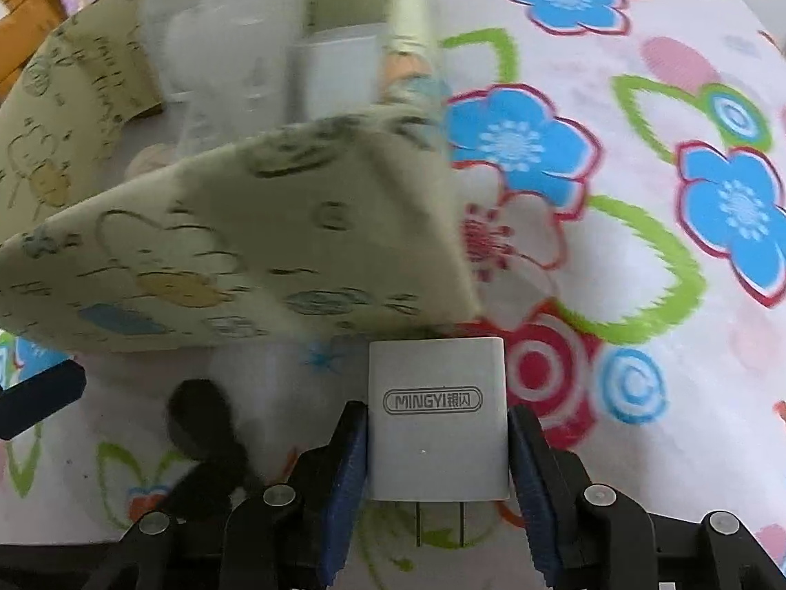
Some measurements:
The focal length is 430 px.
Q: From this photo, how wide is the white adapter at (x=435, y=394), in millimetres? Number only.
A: 37
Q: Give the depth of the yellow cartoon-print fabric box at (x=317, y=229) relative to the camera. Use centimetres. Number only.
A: 7.3
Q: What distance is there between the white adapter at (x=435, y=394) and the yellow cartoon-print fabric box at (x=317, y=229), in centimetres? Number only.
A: 5.9
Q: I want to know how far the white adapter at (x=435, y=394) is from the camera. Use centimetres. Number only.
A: 11.3
